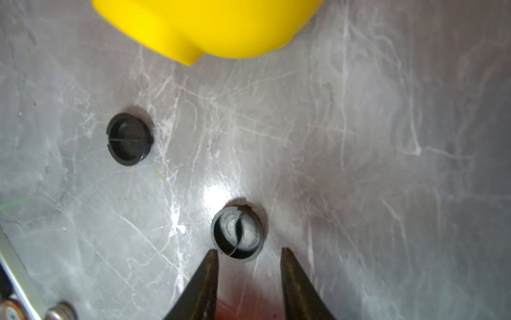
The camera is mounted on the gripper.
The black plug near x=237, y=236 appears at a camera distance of 12.3cm.
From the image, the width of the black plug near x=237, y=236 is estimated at 3.7cm.
